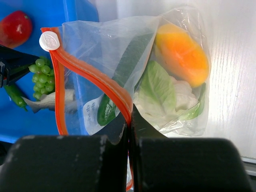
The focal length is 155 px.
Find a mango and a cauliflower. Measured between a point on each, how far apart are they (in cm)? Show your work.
Mango: at (182, 54), depth: about 27.7 cm
Cauliflower: at (160, 96), depth: about 28.2 cm
Offset across the image: about 8.5 cm
Depth offset = 28.2 - 27.7 = 0.5 cm
Total distance = sqrt(offset across the image^2 + depth offset^2) = sqrt(8.5^2 + 0.5^2) = 8.5 cm
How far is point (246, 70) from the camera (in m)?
0.282
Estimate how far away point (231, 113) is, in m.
0.305
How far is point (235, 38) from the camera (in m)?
0.276
